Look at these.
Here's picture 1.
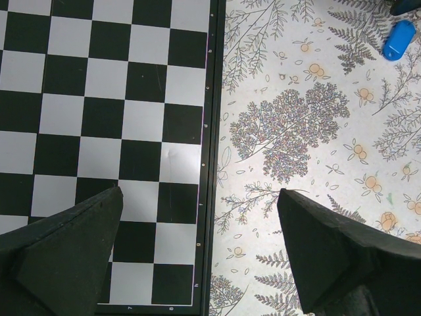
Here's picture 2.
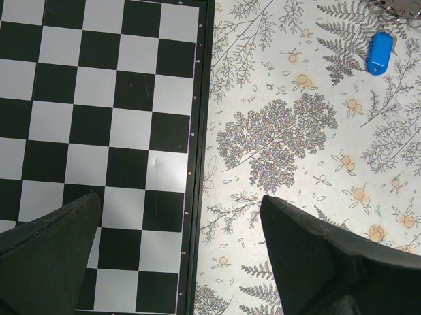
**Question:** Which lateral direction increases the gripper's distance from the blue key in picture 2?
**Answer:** Left.

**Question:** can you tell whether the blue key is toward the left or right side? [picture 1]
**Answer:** Right.

